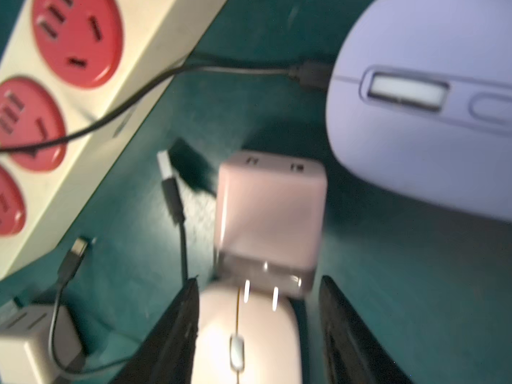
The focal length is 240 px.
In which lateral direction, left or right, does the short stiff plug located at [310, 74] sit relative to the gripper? Right
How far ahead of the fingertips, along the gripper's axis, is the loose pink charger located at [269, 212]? 0.7 centimetres
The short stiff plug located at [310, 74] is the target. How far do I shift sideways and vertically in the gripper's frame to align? Right by 2.2 centimetres, then up by 7.3 centimetres
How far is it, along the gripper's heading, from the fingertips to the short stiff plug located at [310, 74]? 3.7 centimetres
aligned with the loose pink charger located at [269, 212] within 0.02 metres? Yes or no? No
